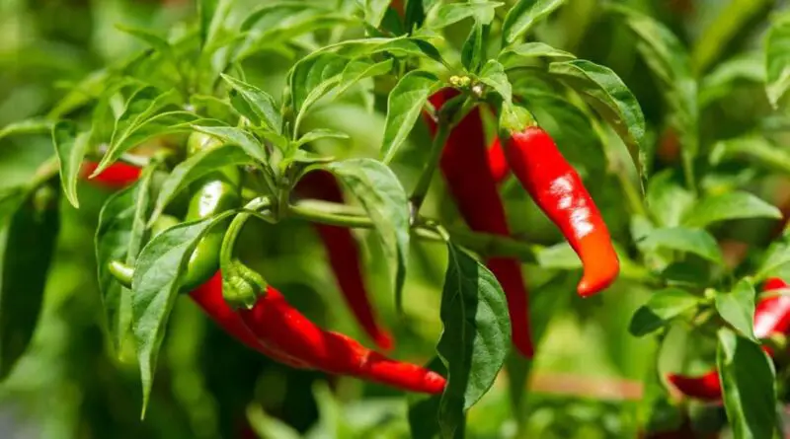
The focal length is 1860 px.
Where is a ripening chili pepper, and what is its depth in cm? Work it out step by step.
Location: (483, 209)
Opposite edges: (443, 91), (530, 357)
Span in the image = √((530 - 443)² + (357 - 91)²) = 280 px
Physical span ≈ 11.9 cm
Distance = focal length · physical span / span in the image = 1860 · 11.9 / 280 = 79.0 cm
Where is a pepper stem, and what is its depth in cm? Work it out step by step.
Location: (437, 146)
Opposite edges: (412, 219), (461, 96)
Span in the image = √((461 - 412)² + (219 - 96)²) = 132 px
Physical span ≈ 5.0 cm
Distance = focal length · physical span / span in the image = 1860 · 5.0 / 132 = 70.5 cm
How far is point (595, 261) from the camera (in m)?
0.670
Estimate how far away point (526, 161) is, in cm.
69.3
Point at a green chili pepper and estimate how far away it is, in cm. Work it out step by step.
Location: (208, 206)
Opposite edges: (202, 283), (216, 139)
Span in the image = √((216 - 202)² + (283 - 139)²) = 145 px
Physical span ≈ 5.5 cm
Distance = focal length · physical span / span in the image = 1860 · 5.5 / 145 = 70.6 cm
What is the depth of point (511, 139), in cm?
69.0
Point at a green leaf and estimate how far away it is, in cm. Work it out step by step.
Location: (161, 290)
Opposite edges: (143, 416), (183, 223)
Span in the image = √((183 - 143)² + (416 - 223)²) = 197 px
Physical span ≈ 6.9 cm
Distance = focal length · physical span / span in the image = 1860 · 6.9 / 197 = 65.1 cm
